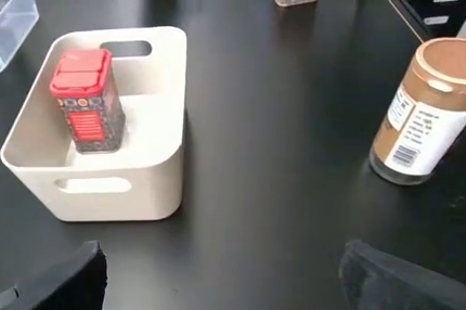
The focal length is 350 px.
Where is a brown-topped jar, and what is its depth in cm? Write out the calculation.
Position in the image: (455, 74)
Endpoints: (400, 84), (460, 130)
Size in the image = √((460 − 400)² + (130 − 84)²) = 76 px
True size ≈ 5.8 cm
Depth = focal length × true size ÷ size in the image = 350 × 5.8 ÷ 76 = 26.7 cm
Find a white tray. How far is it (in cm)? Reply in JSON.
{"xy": [120, 185], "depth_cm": 28.9}
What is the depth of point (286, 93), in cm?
43.0
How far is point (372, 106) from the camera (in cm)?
40.6
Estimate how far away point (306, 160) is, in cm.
36.8
